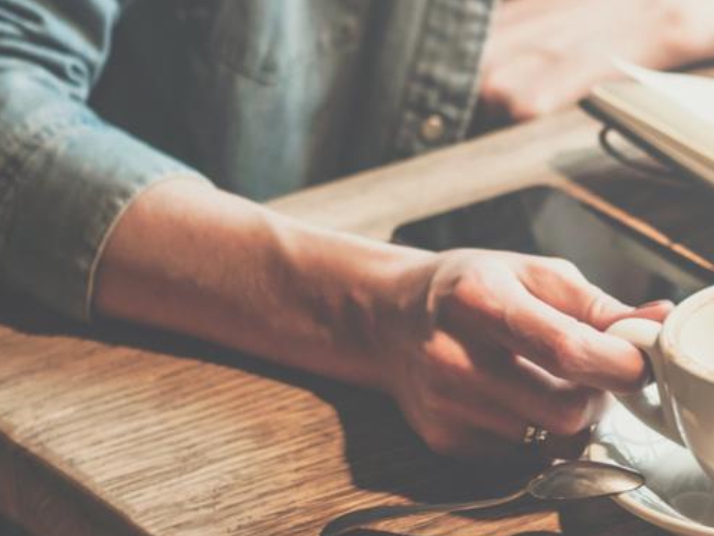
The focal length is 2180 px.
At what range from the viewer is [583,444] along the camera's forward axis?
2.78ft

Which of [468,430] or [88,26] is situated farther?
[88,26]

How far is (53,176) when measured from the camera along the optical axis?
3.35 ft

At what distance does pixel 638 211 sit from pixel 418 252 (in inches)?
7.0

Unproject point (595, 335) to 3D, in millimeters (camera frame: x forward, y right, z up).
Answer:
(811, 89, -25)

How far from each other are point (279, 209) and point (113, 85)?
27cm

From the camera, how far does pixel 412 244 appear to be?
103 centimetres

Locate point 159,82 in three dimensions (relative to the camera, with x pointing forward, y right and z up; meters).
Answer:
(1.29, -0.11, 0.11)

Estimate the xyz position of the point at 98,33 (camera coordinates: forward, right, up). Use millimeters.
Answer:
(1150, -131, 120)

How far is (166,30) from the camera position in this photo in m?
1.27

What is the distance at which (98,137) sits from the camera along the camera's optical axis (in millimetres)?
1051

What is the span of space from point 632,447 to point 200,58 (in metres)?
0.48

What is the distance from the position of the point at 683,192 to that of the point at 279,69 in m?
0.27

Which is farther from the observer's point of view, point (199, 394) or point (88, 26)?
point (88, 26)

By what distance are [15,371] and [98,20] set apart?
0.81ft

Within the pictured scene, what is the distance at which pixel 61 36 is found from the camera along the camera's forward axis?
1.12 metres

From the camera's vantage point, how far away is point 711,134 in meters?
1.05

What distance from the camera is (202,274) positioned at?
0.97 metres

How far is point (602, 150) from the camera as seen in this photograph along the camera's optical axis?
1135 mm

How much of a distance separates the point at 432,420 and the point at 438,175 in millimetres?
283
